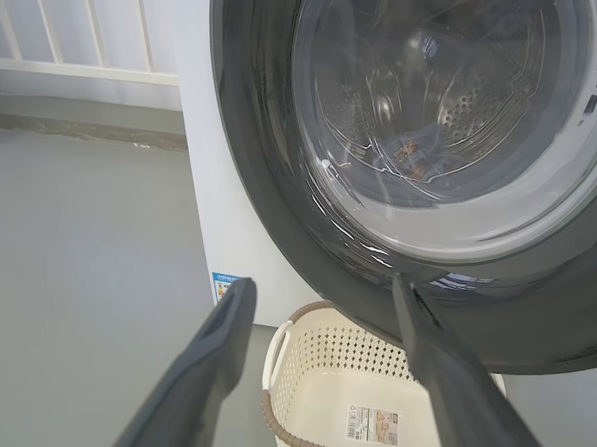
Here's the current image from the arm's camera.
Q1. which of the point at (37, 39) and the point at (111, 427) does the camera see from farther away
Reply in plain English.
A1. It's the point at (37, 39).

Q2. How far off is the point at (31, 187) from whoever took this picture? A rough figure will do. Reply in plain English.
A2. Approximately 1.00 metres.

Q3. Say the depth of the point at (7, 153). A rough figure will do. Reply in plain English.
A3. Its depth is about 1.16 metres.

